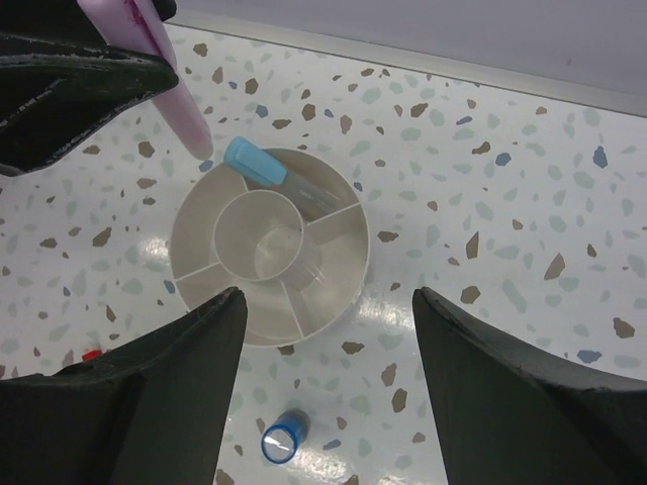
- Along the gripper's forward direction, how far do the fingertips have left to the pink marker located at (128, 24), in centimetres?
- 5.9 cm
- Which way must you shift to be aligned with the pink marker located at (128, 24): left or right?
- Left
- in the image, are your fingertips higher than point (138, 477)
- Yes
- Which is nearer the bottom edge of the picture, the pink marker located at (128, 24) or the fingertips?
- The fingertips
